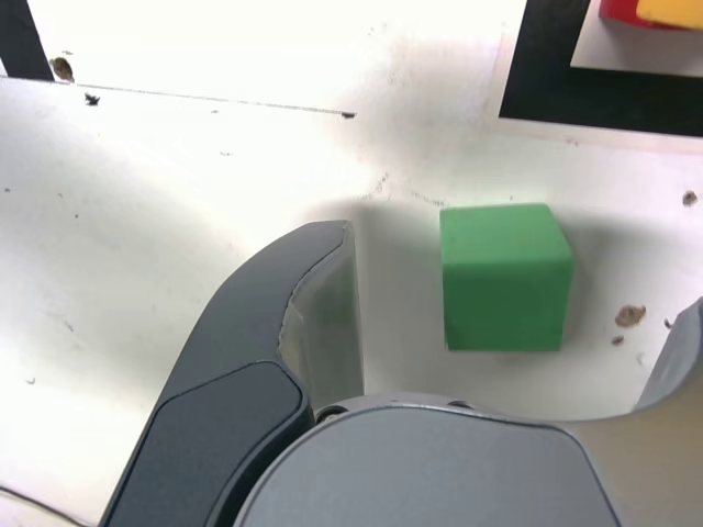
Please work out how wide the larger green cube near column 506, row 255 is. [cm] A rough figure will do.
about 4 cm

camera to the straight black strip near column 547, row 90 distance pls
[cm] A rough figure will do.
about 14 cm

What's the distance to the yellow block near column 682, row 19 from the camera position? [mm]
about 83 mm

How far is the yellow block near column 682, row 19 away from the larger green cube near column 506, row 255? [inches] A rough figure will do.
about 3 in

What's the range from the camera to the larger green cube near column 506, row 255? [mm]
about 137 mm

